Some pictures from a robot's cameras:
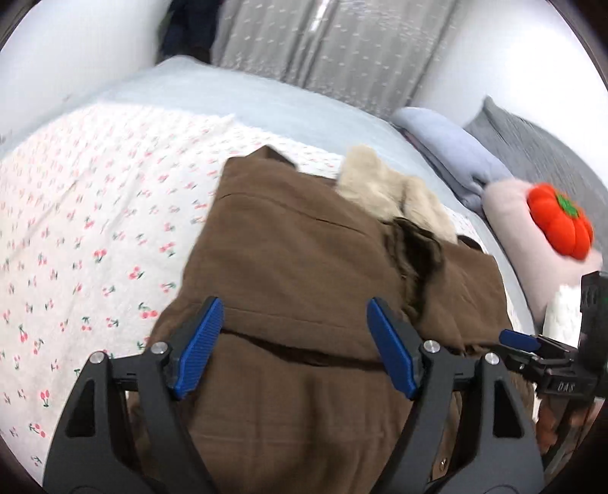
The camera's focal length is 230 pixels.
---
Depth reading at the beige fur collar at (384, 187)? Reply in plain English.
About 376 mm.

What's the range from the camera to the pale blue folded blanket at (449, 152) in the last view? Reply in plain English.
756 mm or so.

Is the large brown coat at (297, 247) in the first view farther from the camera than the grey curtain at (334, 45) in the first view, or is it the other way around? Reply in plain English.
The more distant is the grey curtain.

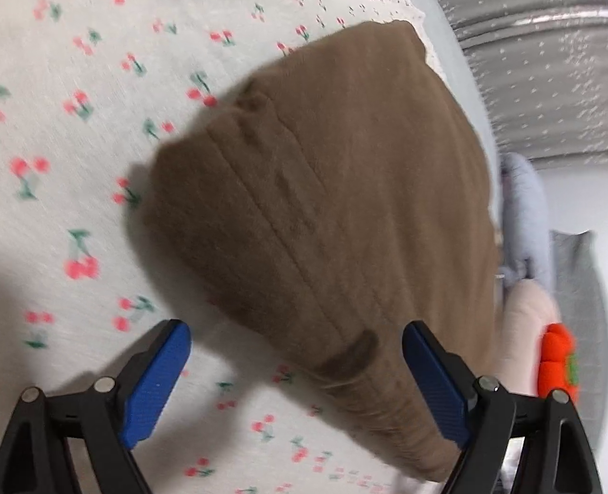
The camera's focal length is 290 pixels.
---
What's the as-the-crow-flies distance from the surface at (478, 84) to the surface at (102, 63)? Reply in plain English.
I get 2485 mm.

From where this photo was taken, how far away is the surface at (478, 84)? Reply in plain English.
1709 mm.

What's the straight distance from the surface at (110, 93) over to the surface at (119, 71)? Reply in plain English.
It comes to 11 mm.

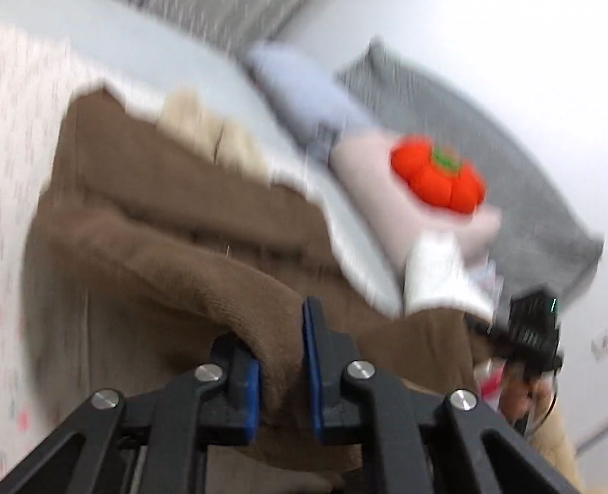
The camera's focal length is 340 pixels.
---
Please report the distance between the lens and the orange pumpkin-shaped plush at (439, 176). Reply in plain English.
Roughly 971 mm from the viewpoint.

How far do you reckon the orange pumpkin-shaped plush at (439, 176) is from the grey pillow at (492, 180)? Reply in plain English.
Straight line: 468 mm.

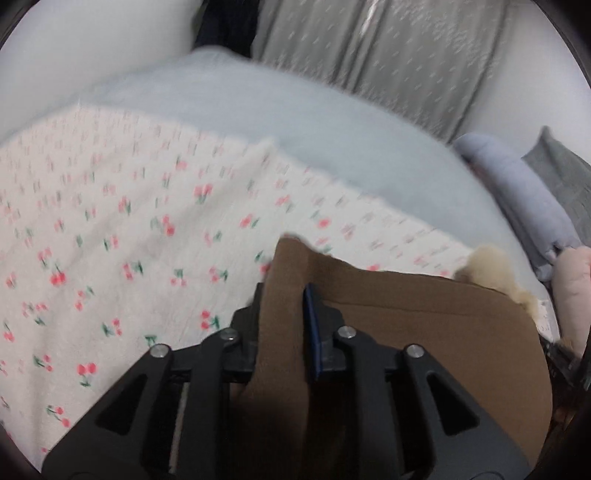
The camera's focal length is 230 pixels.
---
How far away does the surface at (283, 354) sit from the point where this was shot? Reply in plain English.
Looks like 82 mm.

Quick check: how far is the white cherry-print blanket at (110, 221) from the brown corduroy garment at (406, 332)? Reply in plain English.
My estimate is 224 mm.

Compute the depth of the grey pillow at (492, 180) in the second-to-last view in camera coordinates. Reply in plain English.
The camera is 1241 mm from the grey pillow at (492, 180) in the second-to-last view.

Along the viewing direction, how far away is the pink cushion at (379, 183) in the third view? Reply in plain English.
About 1008 mm.

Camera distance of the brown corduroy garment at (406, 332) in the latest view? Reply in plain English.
Close to 132 mm.

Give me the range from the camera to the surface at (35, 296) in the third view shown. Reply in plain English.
It's roughly 215 mm from the lens.

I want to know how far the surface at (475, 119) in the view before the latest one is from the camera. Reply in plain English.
Close to 1364 mm.

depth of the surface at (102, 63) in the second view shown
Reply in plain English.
It's roughly 78 mm from the lens.

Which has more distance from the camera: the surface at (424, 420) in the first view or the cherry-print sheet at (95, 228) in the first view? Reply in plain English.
It would be the cherry-print sheet at (95, 228) in the first view.

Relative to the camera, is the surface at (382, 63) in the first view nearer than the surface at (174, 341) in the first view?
no

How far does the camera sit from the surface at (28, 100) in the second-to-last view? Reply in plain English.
Approximately 325 mm.

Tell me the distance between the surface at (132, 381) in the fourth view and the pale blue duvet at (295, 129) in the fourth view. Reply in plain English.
Best guess: 357 mm.

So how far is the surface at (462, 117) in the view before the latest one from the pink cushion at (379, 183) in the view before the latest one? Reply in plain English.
Roughly 781 mm in a straight line.

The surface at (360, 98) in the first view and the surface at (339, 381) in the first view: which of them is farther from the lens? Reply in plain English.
The surface at (360, 98) in the first view is deeper.

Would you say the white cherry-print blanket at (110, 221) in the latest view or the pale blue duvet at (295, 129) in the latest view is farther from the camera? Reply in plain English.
I think the pale blue duvet.

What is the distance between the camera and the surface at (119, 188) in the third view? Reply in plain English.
That's 336 mm.

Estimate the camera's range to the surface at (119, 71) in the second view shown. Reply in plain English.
Depth: 84 mm.

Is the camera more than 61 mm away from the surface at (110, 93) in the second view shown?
yes

